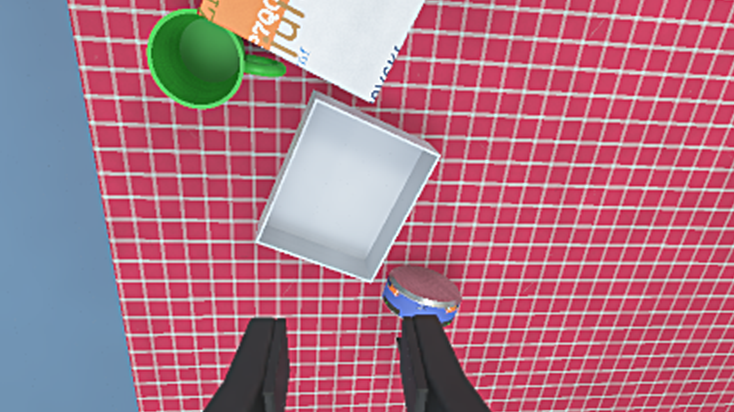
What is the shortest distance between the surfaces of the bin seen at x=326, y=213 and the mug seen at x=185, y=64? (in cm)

3.4 cm

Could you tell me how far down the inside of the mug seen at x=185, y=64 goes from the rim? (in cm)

8.0 cm

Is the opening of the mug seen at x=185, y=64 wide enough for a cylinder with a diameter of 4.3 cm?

Yes

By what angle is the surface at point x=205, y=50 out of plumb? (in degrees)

90 degrees

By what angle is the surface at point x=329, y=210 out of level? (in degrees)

0 degrees

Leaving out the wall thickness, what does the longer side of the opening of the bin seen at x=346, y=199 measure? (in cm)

15.0 cm

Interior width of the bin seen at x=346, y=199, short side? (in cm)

12.7 cm

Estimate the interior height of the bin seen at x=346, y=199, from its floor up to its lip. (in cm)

4.6 cm

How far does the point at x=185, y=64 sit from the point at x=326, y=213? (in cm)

20.1 cm

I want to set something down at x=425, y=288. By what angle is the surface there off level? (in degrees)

90 degrees

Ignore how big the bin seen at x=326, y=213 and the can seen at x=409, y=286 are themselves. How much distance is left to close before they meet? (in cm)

1.9 cm

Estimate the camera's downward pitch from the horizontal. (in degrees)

66 degrees

